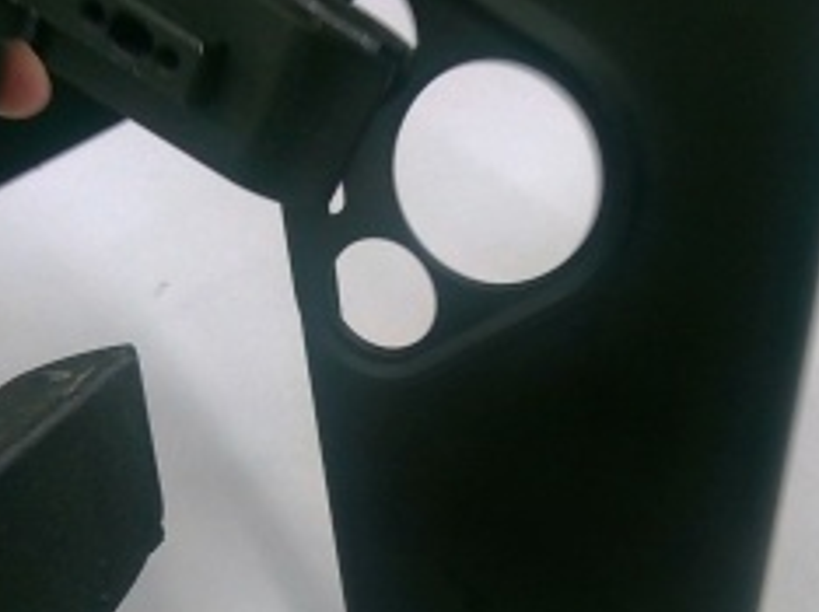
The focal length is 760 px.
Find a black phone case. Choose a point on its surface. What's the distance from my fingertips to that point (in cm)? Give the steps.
Where the fingertips would meet: at (534, 428), depth ≈ 11.2 cm
Black phone case: at (554, 445), depth ≈ 11.7 cm
Forward = object depth - fingertip depth = 11.7 - 11.2 = 0.5 cm
Right of the fingertips ≈ 0.3 cm
Down from the fingertips ≈ 0.3 cm
Total distance = √(forward² + right² + down²) = √(0.5² + 0.3² + 0.3²) = 0.7 cm
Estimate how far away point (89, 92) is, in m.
0.098
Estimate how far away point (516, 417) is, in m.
0.117
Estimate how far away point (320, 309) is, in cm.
11.9
